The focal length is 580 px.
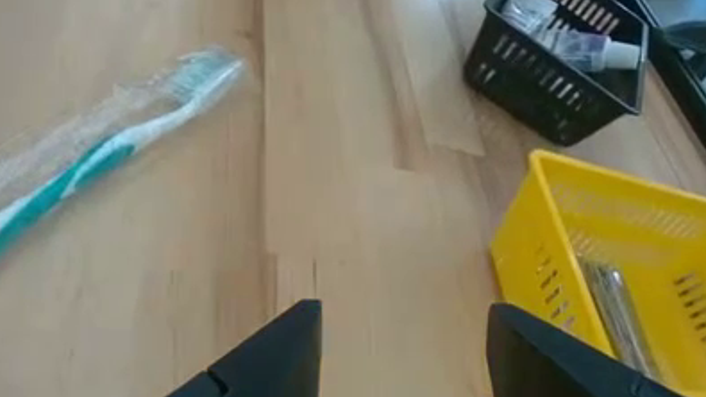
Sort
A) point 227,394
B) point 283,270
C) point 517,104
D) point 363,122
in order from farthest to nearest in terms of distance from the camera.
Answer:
point 517,104
point 363,122
point 283,270
point 227,394

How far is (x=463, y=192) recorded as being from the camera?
31.3 centimetres

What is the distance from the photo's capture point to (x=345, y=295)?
238 millimetres

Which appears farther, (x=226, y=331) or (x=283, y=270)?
(x=283, y=270)

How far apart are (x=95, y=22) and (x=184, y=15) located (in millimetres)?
47

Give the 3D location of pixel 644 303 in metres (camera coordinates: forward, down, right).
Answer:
(0.314, 0.058, 0.161)

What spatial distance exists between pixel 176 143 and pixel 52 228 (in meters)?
0.065

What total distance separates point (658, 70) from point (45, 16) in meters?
0.519

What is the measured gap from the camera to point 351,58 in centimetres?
34.7

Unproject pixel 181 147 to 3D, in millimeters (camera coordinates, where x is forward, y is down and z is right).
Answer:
(250, -22, -73)

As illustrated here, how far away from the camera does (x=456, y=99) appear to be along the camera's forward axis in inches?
14.50

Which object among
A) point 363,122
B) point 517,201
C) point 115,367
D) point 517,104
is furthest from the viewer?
point 517,104

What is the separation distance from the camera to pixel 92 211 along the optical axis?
0.213 metres

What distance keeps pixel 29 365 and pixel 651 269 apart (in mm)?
309

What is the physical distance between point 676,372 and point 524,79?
7.39 inches

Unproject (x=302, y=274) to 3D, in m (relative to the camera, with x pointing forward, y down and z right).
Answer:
(0.235, 0.031, -0.020)

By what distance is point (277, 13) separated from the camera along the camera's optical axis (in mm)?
344

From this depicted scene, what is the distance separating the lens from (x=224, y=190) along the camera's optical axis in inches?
9.68

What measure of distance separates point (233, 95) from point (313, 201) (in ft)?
0.224

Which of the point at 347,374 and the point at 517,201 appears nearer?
the point at 347,374

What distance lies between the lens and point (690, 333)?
311mm

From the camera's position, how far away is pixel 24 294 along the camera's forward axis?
185 millimetres
